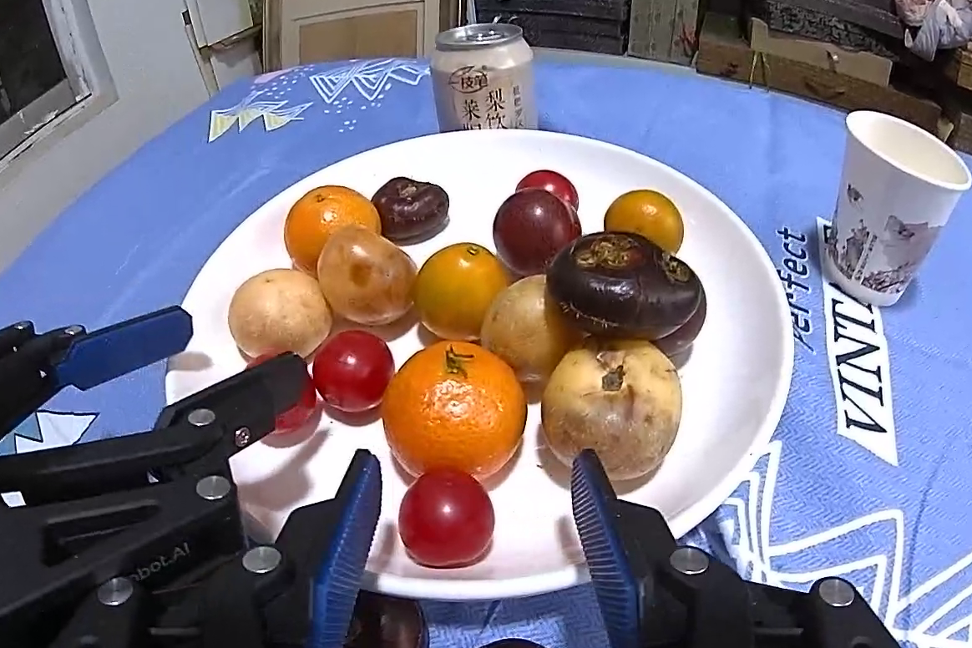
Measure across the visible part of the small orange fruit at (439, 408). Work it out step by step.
Real size ≈ 4.5 cm
Edges: (381, 406), (526, 412)
Size in the image = √((526 - 381)² + (412 - 406)²) = 145 px
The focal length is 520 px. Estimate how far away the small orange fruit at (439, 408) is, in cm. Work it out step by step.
Depth = focal length × real size / size in the image = 520 × 4.5 / 145 = 16.1 cm
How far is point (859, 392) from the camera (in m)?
0.178
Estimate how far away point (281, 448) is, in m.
0.182
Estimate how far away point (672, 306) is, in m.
0.147
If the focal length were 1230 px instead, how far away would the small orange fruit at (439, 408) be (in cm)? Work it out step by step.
Depth = focal length × real size / size in the image = 1230 × 4.5 / 145 = 38.2 cm
